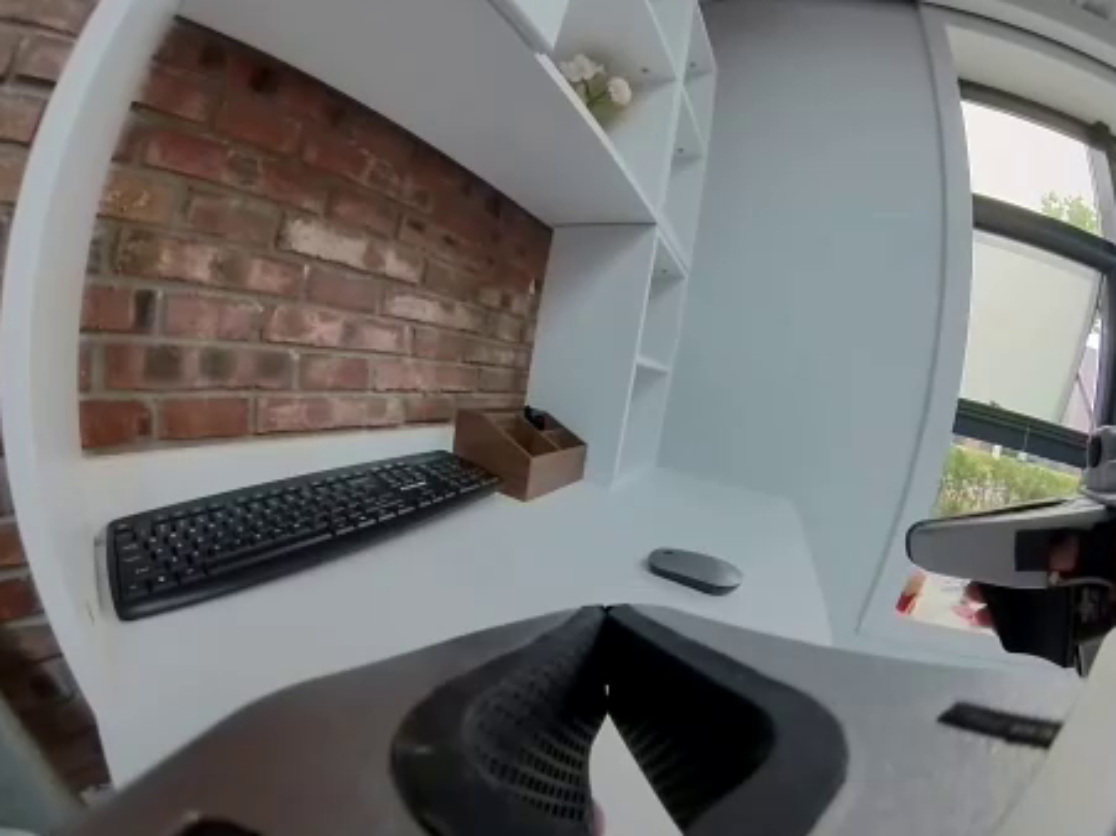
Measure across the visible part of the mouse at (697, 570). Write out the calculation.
Actual size ~ 10.8 cm
Edges: (650, 555), (742, 585)
Apparent size = sqrt((742 - 650)**2 + (585 - 555)**2) = 97 px
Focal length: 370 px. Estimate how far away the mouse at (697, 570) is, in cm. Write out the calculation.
Distance from the camera = focal length * actual size / apparent size = 370 * 10.8 / 97 = 41.2 cm
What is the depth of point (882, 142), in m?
0.887
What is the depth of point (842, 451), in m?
1.024
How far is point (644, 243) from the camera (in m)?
0.653
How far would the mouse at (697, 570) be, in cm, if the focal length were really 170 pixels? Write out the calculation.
Distance from the camera = focal length * actual size / apparent size = 170 * 10.8 / 97 = 18.9 cm
